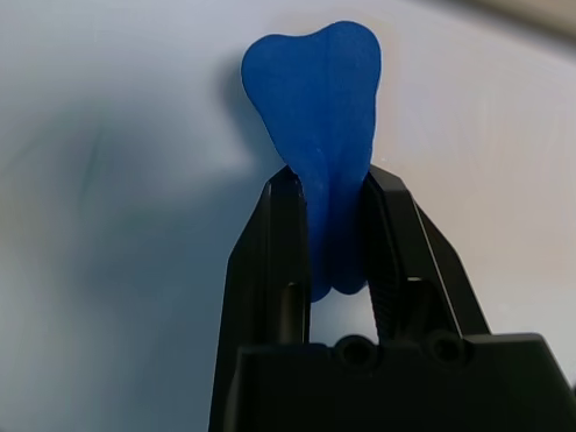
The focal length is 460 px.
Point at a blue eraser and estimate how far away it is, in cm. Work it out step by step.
Position in the image: (310, 84)
Endpoints: (305, 35), (355, 291)
Span in the image = sqrt((355 - 305)^2 + (291 - 35)^2) = 261 px
Physical span: about 7.1 cm
Distance = focal length * physical span / span in the image = 460 * 7.1 / 261 = 12.5 cm
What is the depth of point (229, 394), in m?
0.061
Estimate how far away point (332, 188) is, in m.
0.120
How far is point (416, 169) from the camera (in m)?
0.158
